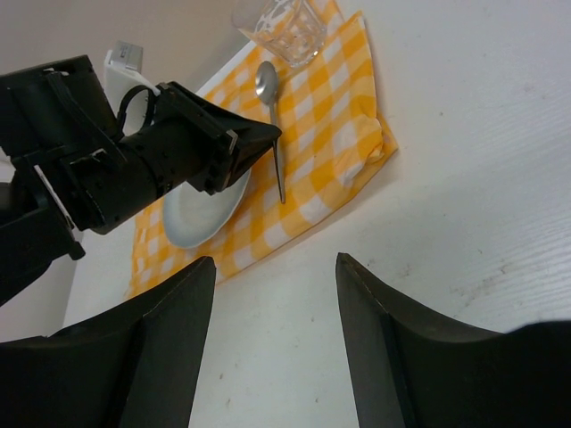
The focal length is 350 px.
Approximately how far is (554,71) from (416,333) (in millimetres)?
261

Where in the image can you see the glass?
(281,21)

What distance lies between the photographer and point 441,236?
0.835 feet

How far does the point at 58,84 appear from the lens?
223 mm

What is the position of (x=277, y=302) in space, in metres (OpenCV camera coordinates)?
(-0.010, 0.083, 0.342)

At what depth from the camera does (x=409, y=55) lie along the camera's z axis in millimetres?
328

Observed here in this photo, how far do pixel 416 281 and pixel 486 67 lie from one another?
176 millimetres

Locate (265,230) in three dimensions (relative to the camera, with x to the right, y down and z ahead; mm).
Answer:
(-22, 14, 353)

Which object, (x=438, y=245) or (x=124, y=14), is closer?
(x=438, y=245)

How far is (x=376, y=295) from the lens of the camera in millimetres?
96

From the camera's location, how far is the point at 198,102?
33.6cm

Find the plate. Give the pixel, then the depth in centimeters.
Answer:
(192, 215), 45.7 centimeters

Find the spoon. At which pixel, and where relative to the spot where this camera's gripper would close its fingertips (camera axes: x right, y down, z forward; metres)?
[267, 83], offset (-0.019, -0.183, 0.282)

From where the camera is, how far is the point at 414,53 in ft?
1.066

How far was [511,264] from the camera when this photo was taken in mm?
219

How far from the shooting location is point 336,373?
276mm

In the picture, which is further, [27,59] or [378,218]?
[27,59]

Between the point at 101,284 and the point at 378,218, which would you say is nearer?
the point at 378,218

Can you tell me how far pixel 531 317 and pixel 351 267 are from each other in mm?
149

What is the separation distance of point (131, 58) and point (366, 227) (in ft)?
0.856
